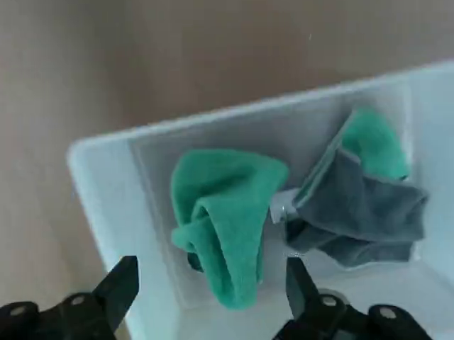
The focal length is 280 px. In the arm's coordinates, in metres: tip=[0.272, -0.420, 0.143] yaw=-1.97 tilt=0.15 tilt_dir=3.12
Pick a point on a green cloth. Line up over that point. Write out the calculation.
Green cloth: pixel (227, 219)
Going straight down, the gripper lands at: (214, 202)
Error right in the picture ~ 0.011 m
Error up in the picture ~ -0.016 m
Picture right, in the arm's axes = (cos(yaw), sin(yaw)) = (cos(-1.97), sin(-1.97)) = (-0.389, -0.921)
Picture up, in the arm's axes = (-sin(yaw), cos(yaw)) = (0.921, -0.389)
Move = error right * picture right + error up * picture up = 0.011 * (-0.389, -0.921) + (-0.016) * (0.921, -0.389) = (-0.019, -0.004) m
New position = tip + move = (0.272, -0.420) + (-0.019, -0.004) = (0.253, -0.424) m
Length of the move = sqrt((-0.019)**2 + (-0.004)**2) = 0.019 m
Lined up before moving (within 0.02 m)? 0.019 < 0.02, so yes
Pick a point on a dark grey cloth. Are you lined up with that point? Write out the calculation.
Dark grey cloth: pixel (362, 212)
Going straight down, the gripper lands at: (214, 202)
Error right in the picture ~ 0.141 m
Error up in the picture ~ -0.015 m
Picture right, in the arm's axes = (cos(yaw), sin(yaw)) = (cos(-1.97), sin(-1.97)) = (-0.389, -0.921)
Picture up, in the arm's axes = (-sin(yaw), cos(yaw)) = (0.921, -0.389)
Move = error right * picture right + error up * picture up = 0.141 * (-0.389, -0.921) + (-0.015) * (0.921, -0.389) = (-0.069, -0.124) m
New position = tip + move = (0.272, -0.420) + (-0.069, -0.124) = (0.203, -0.544) m
Length of the move = sqrt((-0.069)**2 + (-0.124)**2) = 0.142 m
Lined up (within 0.02 m)? 0.142 >= 0.02, so no
